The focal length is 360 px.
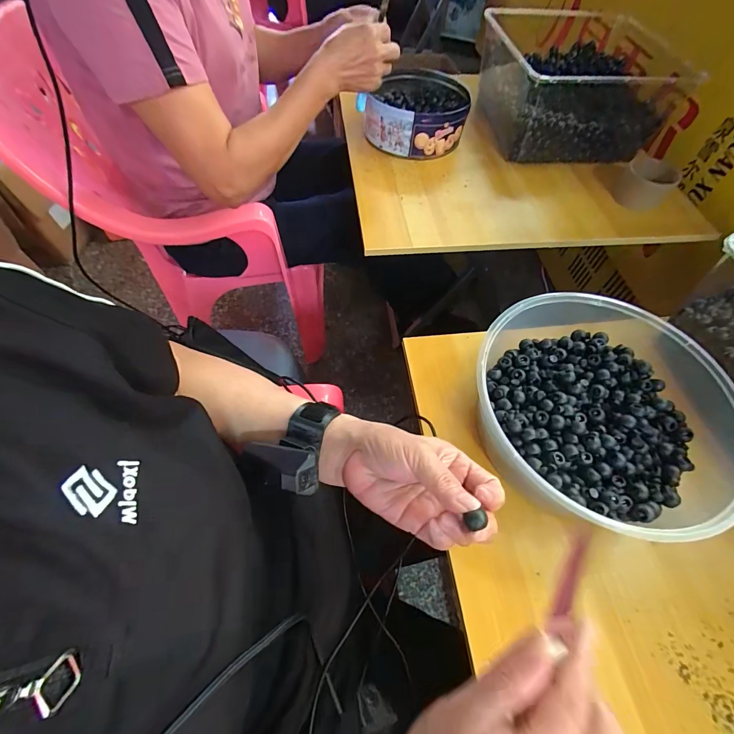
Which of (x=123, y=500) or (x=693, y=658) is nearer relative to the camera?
(x=123, y=500)

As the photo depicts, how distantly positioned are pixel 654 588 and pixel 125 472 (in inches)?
16.98

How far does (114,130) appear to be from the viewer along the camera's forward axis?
597 millimetres

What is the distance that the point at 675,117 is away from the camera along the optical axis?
69.3 cm

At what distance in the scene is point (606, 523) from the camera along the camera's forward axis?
26.5 cm

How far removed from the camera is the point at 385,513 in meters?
0.276

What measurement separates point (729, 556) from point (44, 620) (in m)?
0.519

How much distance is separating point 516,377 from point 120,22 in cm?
60.1

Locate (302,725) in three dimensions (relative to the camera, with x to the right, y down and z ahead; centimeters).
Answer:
(-6.0, 33.6, 33.6)

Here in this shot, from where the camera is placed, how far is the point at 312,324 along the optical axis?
3.178ft

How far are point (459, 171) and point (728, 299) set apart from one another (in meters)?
0.454

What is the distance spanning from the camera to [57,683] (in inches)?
6.18

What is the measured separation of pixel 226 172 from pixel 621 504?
2.041ft

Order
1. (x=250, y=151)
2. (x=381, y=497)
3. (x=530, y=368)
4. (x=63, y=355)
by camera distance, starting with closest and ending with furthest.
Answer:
(x=63, y=355) < (x=381, y=497) < (x=530, y=368) < (x=250, y=151)

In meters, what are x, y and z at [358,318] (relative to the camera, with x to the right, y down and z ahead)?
(-0.029, -0.169, 1.237)

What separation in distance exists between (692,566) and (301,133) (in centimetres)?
70.8

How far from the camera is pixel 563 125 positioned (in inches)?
24.78

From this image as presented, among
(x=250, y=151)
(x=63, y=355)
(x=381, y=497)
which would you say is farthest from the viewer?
(x=250, y=151)

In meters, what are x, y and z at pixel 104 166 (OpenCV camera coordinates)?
(-0.517, -0.395, 0.708)

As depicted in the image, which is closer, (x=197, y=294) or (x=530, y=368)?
(x=530, y=368)

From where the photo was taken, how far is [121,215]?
626 mm

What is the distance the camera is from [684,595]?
319mm

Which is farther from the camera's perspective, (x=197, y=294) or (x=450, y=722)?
(x=197, y=294)
